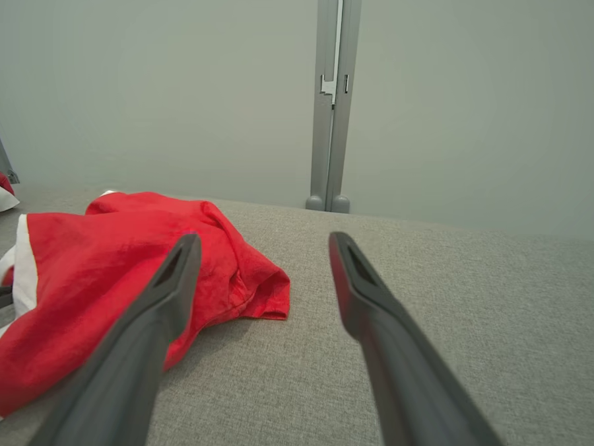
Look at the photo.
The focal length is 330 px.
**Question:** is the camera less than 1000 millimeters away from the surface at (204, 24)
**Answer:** yes

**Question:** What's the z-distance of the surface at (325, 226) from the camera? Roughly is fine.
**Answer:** 398 millimeters

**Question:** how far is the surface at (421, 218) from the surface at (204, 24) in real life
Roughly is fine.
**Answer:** 593 millimeters

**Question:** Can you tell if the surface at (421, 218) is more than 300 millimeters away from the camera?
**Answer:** yes

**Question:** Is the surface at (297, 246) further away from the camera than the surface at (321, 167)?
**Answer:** no

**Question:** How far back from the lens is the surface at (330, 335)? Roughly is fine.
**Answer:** 244 millimeters

